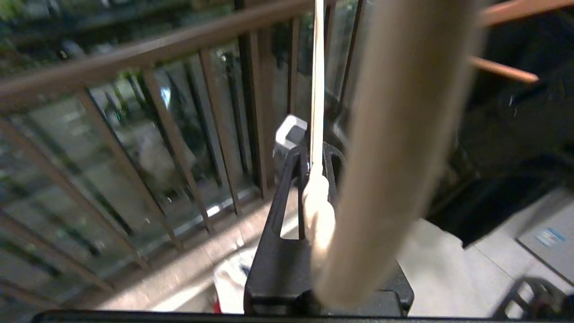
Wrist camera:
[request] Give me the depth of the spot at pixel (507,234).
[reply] About 141.7 cm
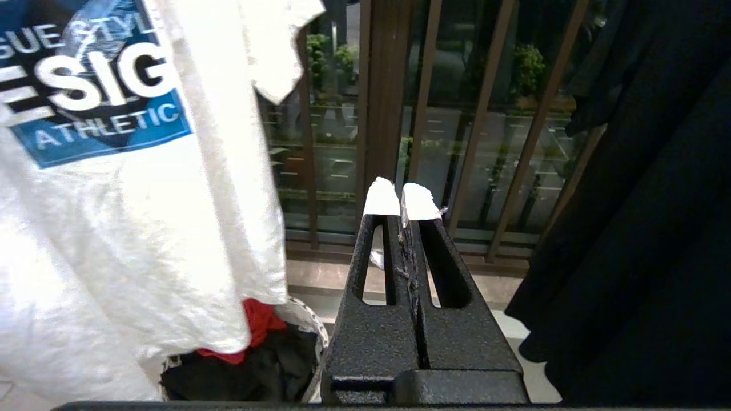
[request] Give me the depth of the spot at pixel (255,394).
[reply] About 75.2 cm
